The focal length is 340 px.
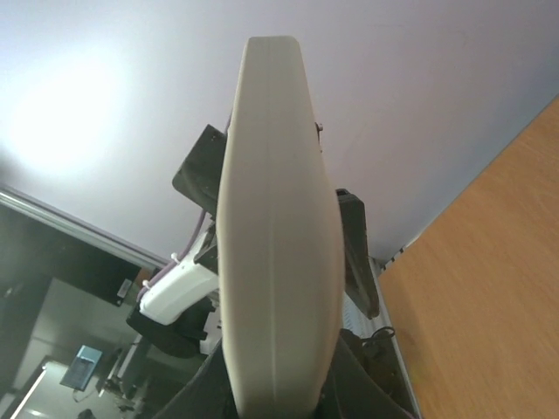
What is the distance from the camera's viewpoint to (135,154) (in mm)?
709

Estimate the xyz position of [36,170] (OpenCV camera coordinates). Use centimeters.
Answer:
(-52.4, -7.9, 74.0)

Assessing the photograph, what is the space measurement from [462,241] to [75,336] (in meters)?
3.61

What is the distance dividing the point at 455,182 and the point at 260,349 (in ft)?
2.56

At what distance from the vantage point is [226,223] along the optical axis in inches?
2.20

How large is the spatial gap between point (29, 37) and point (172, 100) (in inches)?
10.37

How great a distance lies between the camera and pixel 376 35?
1.940ft

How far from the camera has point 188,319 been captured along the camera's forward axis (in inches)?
21.05

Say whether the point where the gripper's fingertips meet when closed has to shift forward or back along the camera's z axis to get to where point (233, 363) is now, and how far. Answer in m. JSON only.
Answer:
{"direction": "back", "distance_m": 0.042}

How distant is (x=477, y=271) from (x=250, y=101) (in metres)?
0.59

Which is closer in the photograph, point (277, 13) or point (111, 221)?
point (277, 13)

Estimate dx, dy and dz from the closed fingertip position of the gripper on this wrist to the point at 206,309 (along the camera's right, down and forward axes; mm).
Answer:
(-115, 132, 461)

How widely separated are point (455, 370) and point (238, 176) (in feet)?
1.86

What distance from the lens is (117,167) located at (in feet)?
2.38

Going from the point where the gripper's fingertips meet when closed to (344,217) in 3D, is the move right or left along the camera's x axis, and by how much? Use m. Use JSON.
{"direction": "right", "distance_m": 0.043}

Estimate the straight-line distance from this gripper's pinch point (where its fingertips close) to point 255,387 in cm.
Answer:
4.3

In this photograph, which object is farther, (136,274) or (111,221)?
(136,274)

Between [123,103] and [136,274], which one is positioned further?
[136,274]

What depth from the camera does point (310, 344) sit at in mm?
52

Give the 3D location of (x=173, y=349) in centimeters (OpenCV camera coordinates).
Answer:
(-15.9, 21.8, 52.3)

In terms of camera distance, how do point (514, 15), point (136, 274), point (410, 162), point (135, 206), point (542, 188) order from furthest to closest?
point (136, 274) > point (135, 206) > point (410, 162) > point (514, 15) > point (542, 188)

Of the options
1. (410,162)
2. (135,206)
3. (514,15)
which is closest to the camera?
(514,15)

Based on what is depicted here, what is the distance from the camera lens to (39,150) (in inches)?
28.11

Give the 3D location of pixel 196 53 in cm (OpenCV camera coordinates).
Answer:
(-14.2, -27.2, 60.5)

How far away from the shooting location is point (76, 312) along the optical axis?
315.2 centimetres

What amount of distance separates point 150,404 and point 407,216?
3141 millimetres

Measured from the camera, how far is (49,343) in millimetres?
3207
